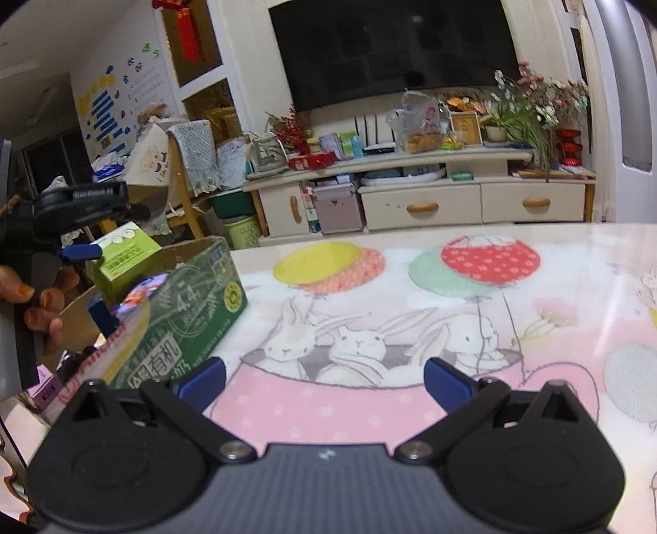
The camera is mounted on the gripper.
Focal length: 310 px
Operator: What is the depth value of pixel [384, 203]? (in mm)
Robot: Roughly 1255 mm.
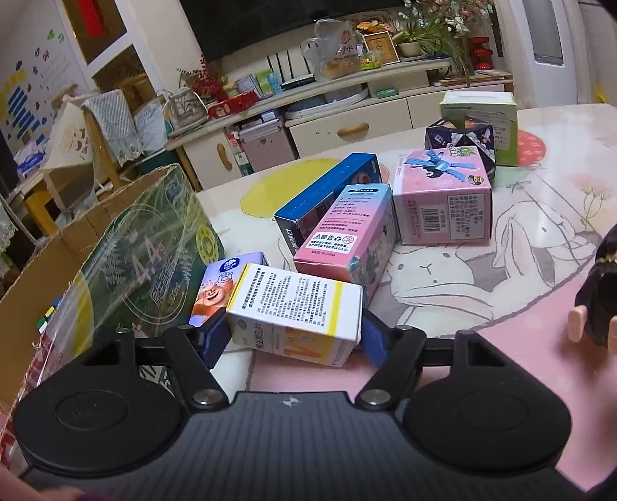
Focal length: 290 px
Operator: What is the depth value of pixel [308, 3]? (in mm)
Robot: Roughly 990 mm.
